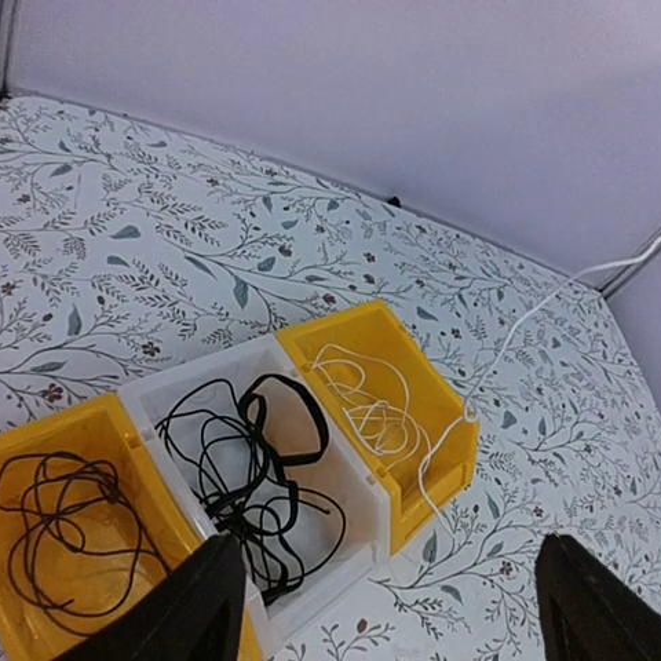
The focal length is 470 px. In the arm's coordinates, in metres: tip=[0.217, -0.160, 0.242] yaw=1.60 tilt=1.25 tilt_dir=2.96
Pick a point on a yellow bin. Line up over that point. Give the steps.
Yellow bin: pixel (368, 329)
Where the gripper would land: (191, 619)
Offset right in the image ≈ 0.090 m
Offset up in the image ≈ 0.250 m
Image right, in the arm's axes = (cos(yaw), sin(yaw)) = (cos(1.60), sin(1.60)) = (-0.029, 1.000)
Image up, in the arm's axes = (-sin(yaw), cos(yaw)) = (-1.000, -0.029)
Move = offset right * image right + offset up * image up = 0.090 * (-0.029, 1.000) + 0.250 * (-1.000, -0.029) = (-0.253, 0.083) m
Target = tip + move = (0.217, -0.160) + (-0.253, 0.083) = (-0.036, -0.077) m
Distance to move = sqrt((-0.253)^2 + 0.083^2) = 0.266 m
Already lined up (within 0.02 m)? 0.266 >= 0.02, so no
